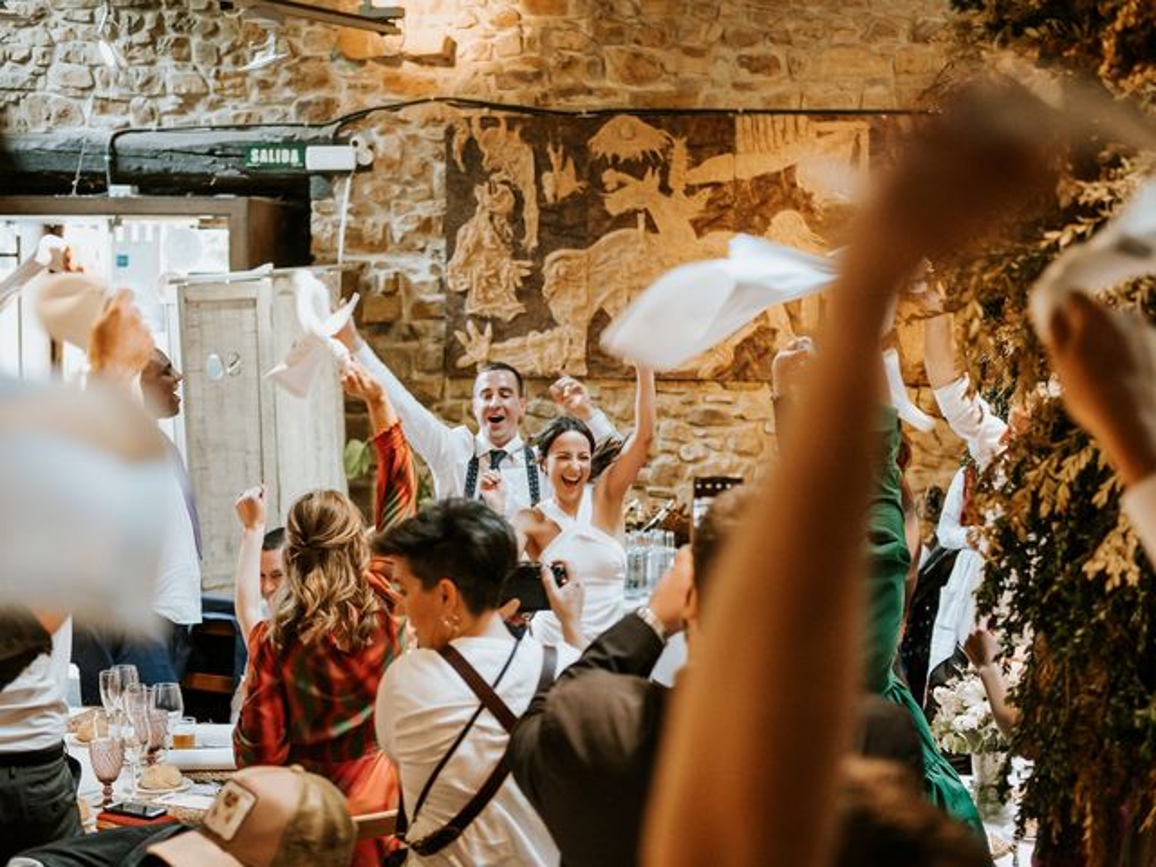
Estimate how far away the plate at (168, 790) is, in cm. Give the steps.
Opposite edges: (139, 795), (200, 786)
True size across the view ~ 15.5 cm
Apparent size = sqrt((200 - 139)**2 + (795 - 786)**2) = 62 px
Focal length ~ 1480 px
Distance = focal length * true size / apparent size = 1480 * 15.5 / 62 = 370.0 cm
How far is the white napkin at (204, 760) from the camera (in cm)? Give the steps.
Opposite edges: (163, 760), (233, 757)
True size across the view ~ 19.0 cm
Apparent size = sqrt((233 - 163)**2 + (760 - 757)**2) = 70 px
Distance = focal length * true size / apparent size = 1480 * 19.0 / 70 = 401.7 cm
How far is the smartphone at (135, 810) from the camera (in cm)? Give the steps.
Opposite edges: (109, 805), (165, 815)
True size across the view ~ 13.2 cm
Apparent size = sqrt((165 - 109)**2 + (815 - 805)**2) = 57 px
Distance = focal length * true size / apparent size = 1480 * 13.2 / 57 = 342.7 cm
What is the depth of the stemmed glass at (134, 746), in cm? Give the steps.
Opposite edges: (136, 683), (137, 793)
True size across the view ~ 28.2 cm
Apparent size = sqrt((137 - 136)**2 + (793 - 683)**2) = 110 px
Distance = focal length * true size / apparent size = 1480 * 28.2 / 110 = 379.4 cm
